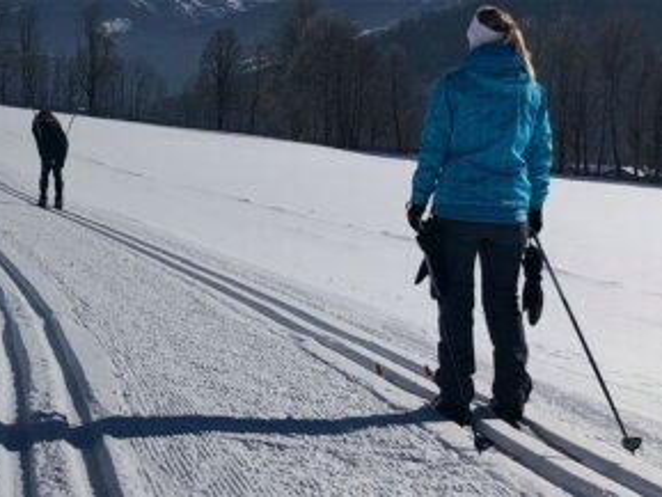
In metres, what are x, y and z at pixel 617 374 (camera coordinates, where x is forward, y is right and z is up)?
(7.64, 1.74, -0.78)

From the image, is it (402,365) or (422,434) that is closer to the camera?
(422,434)

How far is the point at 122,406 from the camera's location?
5098mm

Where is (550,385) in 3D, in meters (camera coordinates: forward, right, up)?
(6.67, 1.18, -0.75)

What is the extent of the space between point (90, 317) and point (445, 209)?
2.93 metres

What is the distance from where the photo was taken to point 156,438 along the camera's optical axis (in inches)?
184

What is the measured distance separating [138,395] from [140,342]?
133cm

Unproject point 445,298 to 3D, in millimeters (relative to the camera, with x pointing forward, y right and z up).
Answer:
(5342, 496, -224)

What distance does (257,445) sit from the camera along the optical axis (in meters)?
4.72

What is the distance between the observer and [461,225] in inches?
206

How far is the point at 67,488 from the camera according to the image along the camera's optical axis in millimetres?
3903

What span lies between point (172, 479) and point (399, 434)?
122cm

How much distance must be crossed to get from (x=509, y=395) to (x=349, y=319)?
3.10 metres

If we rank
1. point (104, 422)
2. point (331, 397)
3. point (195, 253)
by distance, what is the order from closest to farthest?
point (104, 422) → point (331, 397) → point (195, 253)

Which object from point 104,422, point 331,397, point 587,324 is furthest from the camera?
point 587,324

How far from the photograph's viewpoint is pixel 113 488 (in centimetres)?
398

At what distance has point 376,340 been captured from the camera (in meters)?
7.53

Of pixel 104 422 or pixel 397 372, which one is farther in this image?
pixel 397 372

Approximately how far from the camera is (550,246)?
19.8 metres

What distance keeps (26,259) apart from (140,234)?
3981 millimetres

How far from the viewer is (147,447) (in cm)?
453

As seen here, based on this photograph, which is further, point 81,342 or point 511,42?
point 81,342

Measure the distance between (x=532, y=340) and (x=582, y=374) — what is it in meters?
1.36
